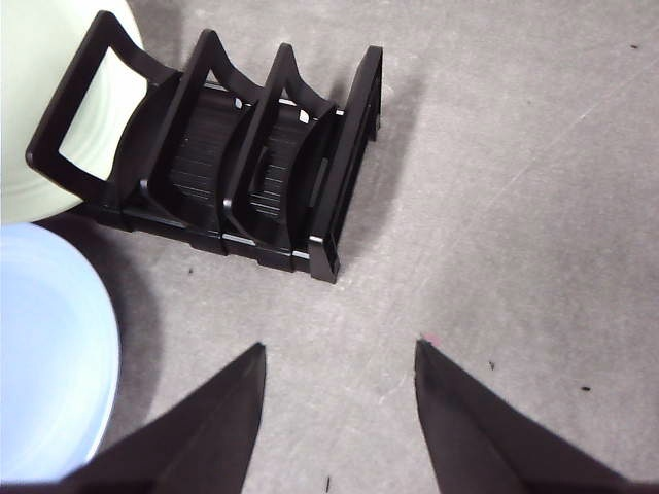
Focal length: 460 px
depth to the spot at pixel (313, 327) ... 287mm.
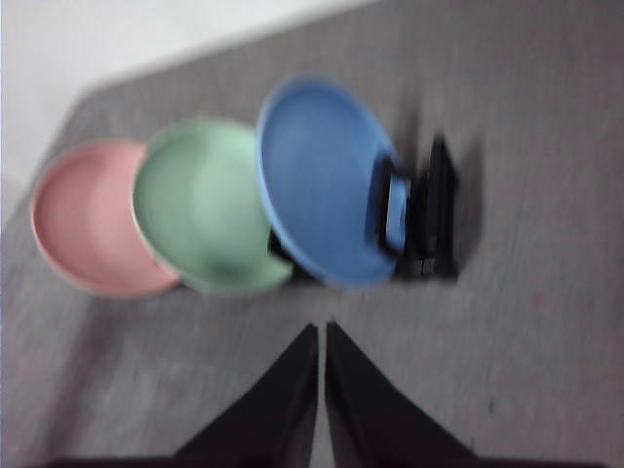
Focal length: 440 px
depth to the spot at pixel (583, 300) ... 357mm.
